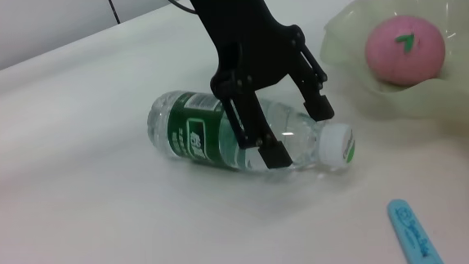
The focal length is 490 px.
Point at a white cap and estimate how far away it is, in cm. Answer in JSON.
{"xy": [337, 139], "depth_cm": 36.3}
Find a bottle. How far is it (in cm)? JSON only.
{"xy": [188, 123], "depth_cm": 40.6}
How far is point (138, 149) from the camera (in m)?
0.49
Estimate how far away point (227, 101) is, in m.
0.33
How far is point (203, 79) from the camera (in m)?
0.58
